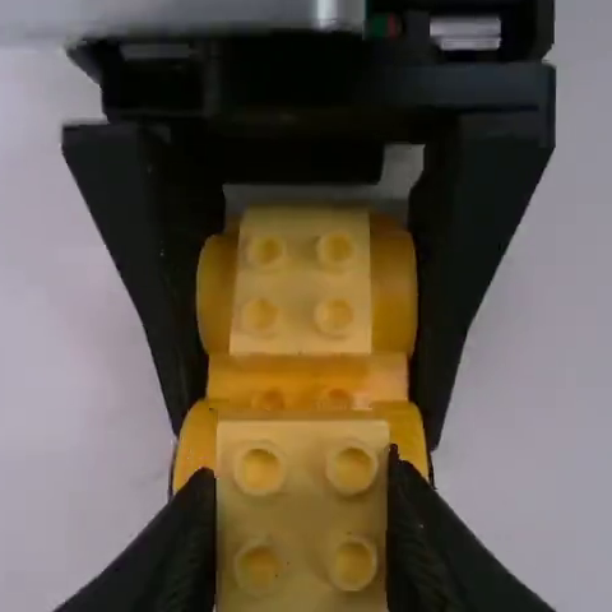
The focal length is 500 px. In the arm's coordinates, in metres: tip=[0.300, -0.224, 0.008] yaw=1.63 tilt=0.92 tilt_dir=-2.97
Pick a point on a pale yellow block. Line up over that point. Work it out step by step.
Pale yellow block: pixel (300, 483)
Spot straight below the gripper: (304, 491)
Error right in the image: about 0.000 m
Error up in the image: about 0.001 m
Image right, in the arm's axes = (cos(yaw), sin(yaw)) = (cos(1.63), sin(1.63)) = (-0.059, 0.998)
Image up, in the arm's axes = (-sin(yaw), cos(yaw)) = (-0.998, -0.059)
Move = error right * image right + error up * image up = 0.000 * (-0.059, 0.998) + 0.001 * (-0.998, -0.059) = (-0.001, 0.000) m
New position = tip + move = (0.300, -0.224) + (-0.001, 0.000) = (0.299, -0.224) m
Length of the move = sqrt((-0.001)^2 + 0.000^2) = 0.001 m
Already lined up (within 0.02 m)? 0.001 < 0.02, so yes
